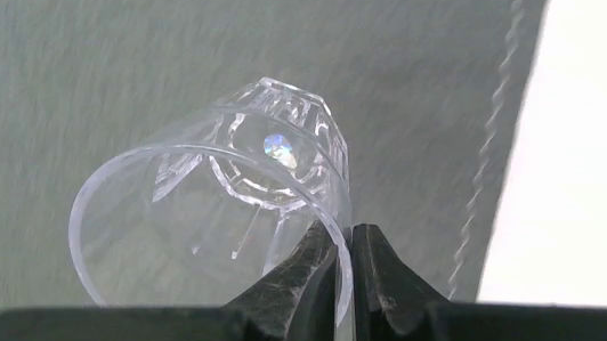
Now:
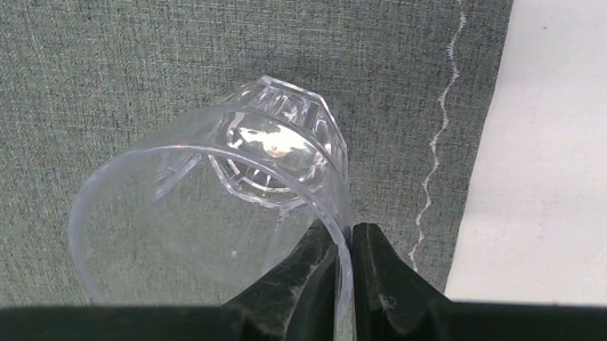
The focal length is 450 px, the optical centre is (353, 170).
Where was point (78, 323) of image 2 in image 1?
on the gripper
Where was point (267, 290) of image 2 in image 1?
on the gripper
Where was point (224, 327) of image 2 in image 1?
on the gripper
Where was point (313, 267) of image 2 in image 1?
on the gripper
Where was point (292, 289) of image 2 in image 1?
on the gripper
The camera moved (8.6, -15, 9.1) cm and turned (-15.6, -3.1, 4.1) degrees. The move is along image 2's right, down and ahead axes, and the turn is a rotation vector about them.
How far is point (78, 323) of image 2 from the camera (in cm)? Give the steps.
In image 1: it moves with the camera, so can't triangulate
Depth ≈ 3.2 cm
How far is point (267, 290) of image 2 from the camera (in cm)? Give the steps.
In image 1: it moves with the camera, so can't triangulate
Depth ≈ 8.3 cm
